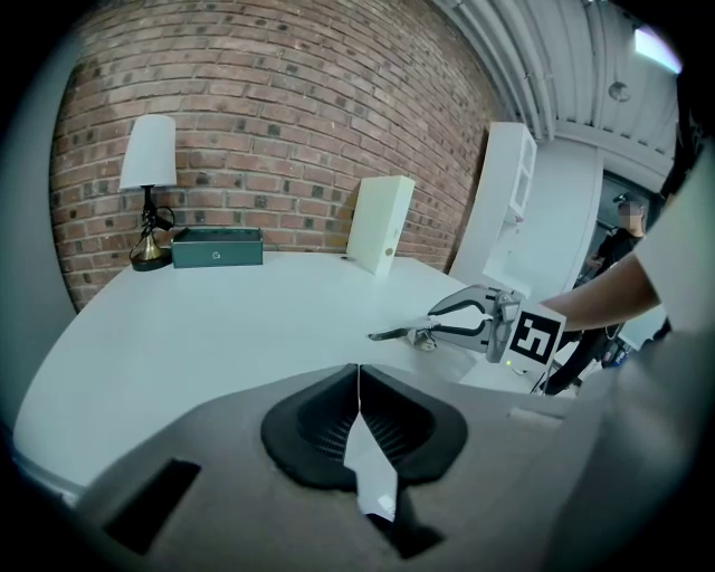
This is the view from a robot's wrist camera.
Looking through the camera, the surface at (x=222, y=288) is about 301 mm away.
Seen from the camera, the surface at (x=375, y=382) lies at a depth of 88 mm.
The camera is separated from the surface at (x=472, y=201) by 1156 mm.
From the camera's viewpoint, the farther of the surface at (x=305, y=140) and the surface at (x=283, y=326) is the surface at (x=305, y=140).
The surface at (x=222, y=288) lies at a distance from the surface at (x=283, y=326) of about 179 mm.
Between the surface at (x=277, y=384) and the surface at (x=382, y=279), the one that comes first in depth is the surface at (x=277, y=384).
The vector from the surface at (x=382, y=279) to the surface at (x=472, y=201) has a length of 1247 mm.
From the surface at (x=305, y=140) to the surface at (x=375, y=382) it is 673 mm.
